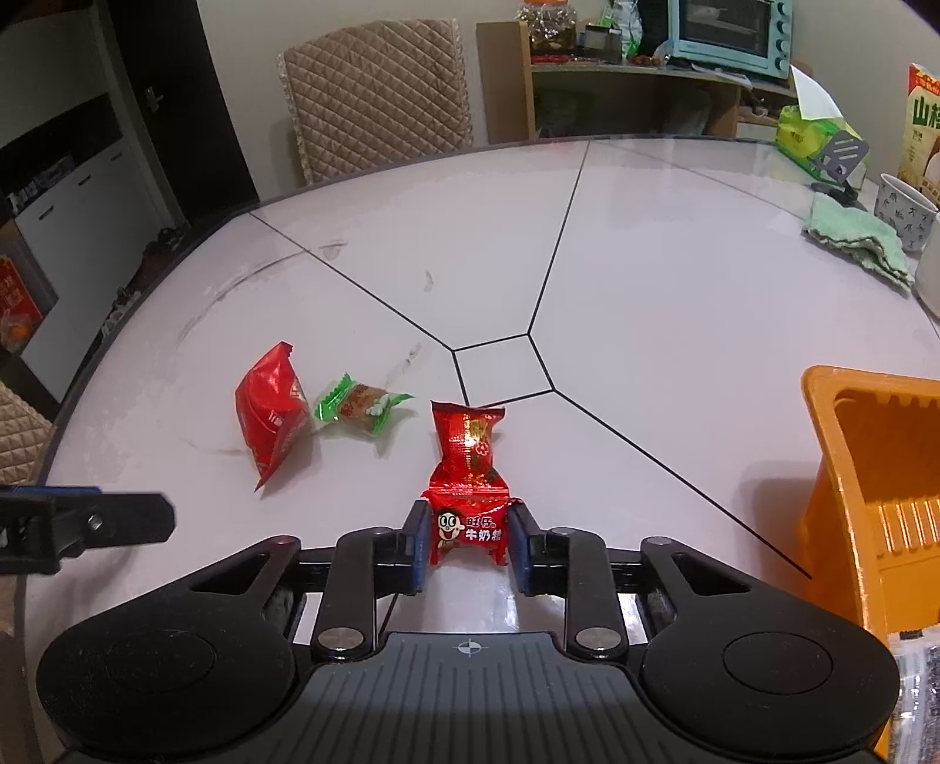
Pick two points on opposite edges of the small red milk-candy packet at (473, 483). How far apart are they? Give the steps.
True size ≈ 3.2 cm
Edge pixels: (428, 483), (506, 483)
Size in pixels = 506 − 428 = 78 px
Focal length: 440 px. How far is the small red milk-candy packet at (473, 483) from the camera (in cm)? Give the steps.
Distance = focal length × true size ÷ size in pixels = 440 × 3.2 ÷ 78 = 18.1 cm
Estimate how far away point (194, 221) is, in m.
2.38
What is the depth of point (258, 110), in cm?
93.8
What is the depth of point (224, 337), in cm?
29.0
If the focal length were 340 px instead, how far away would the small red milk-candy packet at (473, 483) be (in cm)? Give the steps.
Distance = focal length × true size ÷ size in pixels = 340 × 3.2 ÷ 78 = 13.9 cm
